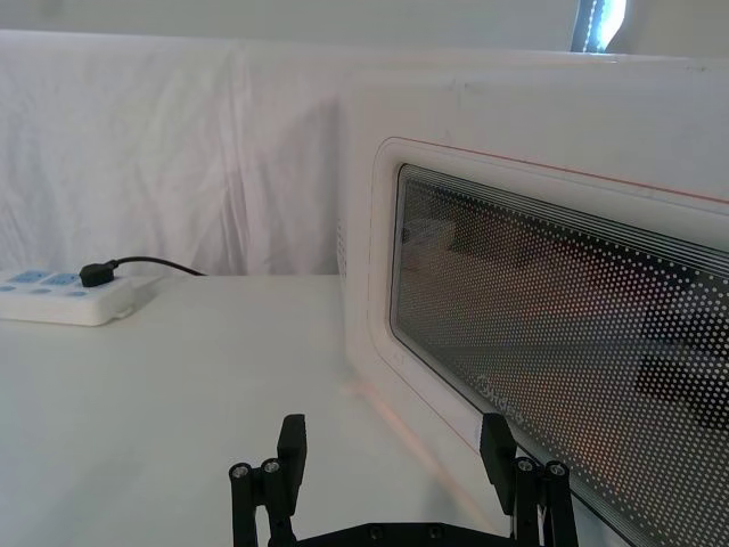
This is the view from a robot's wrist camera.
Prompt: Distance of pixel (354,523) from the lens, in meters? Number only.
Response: 0.260

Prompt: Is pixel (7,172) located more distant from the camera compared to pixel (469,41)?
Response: No

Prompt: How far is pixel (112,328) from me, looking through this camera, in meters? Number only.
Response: 0.468

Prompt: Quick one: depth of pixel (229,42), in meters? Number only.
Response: 0.592

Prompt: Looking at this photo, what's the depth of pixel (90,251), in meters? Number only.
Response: 0.655

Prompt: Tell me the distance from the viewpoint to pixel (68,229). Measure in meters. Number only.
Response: 0.640

